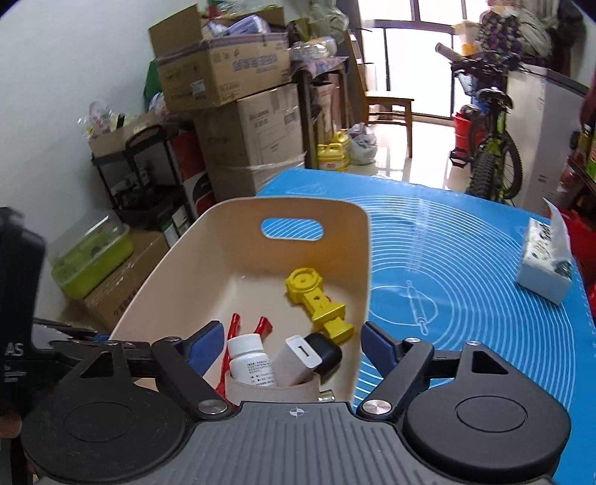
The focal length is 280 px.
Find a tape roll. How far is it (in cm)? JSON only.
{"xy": [268, 393], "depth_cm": 21.1}
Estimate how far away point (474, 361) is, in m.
0.075
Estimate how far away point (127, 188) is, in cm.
101.1
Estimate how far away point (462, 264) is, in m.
0.369
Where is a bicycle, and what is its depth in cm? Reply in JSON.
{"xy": [491, 141], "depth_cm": 72.3}
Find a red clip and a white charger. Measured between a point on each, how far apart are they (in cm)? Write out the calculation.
Red clip: at (235, 324), depth ≈ 31.6 cm
White charger: at (298, 360), depth ≈ 23.1 cm
Difference in the image plane ≈ 7.4 cm
Depth difference = 31.6 - 23.1 = 8.5 cm
Distance = sqrt(difference in the image plane^2 + depth difference^2) = sqrt(7.4^2 + 8.5^2) = 11.3 cm
